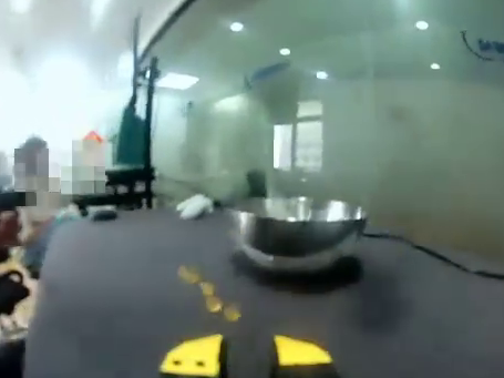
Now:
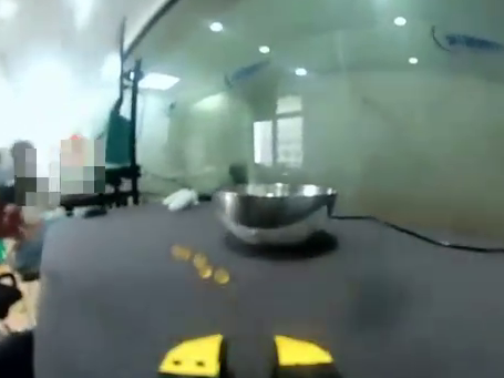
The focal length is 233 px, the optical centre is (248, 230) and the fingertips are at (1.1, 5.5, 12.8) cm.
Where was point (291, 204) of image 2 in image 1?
[316, 229]
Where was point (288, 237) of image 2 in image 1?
[309, 265]
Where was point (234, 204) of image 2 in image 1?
[249, 225]
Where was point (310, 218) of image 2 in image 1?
[335, 244]
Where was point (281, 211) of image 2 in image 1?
[304, 236]
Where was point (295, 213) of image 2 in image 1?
[320, 240]
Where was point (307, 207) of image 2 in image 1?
[334, 234]
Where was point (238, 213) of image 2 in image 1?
[254, 236]
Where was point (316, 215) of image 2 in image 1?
[344, 243]
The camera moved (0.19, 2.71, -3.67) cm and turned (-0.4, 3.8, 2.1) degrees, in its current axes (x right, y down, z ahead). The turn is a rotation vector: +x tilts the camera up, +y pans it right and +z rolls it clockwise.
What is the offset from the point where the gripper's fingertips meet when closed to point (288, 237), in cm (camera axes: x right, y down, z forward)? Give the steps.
In image 1: (309, 265)
Lens distortion: small
Corrected for the turn = (309, 265) rotated by (0.4, -3.8, -2.1) degrees = (294, 261)
Parallax in y = 261 - 237 = 24 px
Pixels from centre = 261 - 230 = 31 px
Depth = (focal length * move down - pixels from centre * move ahead) / parallax = (233 * 2.71 - 31 * (-3.67)) / 24 = (631.43 - (-113.77)) / 24 = 745.2 / 24 = 31.1 cm
Right of the camera = (x - centre x) * depth / focal length = (288 - 248) * 31.1 / 233 = 5.3 cm
Down from the camera = (y - centre y) * depth / focal length = (237 - 230) * 31.1 / 233 = 0.9 cm
From the fingertips = (right, down, depth) - fingertips = (5.3, 0.9, 31.1) - (1.1, 5.5, 12.8) = (4.2, -4.6, 18.3) cm
Is that point where the fingertips would close? no
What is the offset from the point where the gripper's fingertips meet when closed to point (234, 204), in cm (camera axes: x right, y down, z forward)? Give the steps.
In image 1: (249, 225)
Lens distortion: small
Corrected for the turn = (249, 225) rotated by (0.4, -3.8, -2.1) degrees = (233, 224)
Parallax in y = 224 - 204 = 20 px
Pixels from centre = 224 - 230 = -6 px
Depth = (focal length * move down - pixels from centre * move ahead) / parallax = (233 * 2.71 - (-6) * (-3.67)) / 20 = (631.43 - 22.02) / 20 = 609.41 / 20 = 30.5 cm
Right of the camera = (x - centre x) * depth / focal length = (234 - 248) * 30.5 / 233 = -1.8 cm
Down from the camera = (y - centre y) * depth / focal length = (204 - 230) * 30.5 / 233 = -3.4 cm
From the fingertips = (right, down, depth) - fingertips = (-1.8, -3.4, 30.5) - (1.1, 5.5, 12.8) = (-2.9, -8.9, 17.7) cm
Is that point where the fingertips would close? no
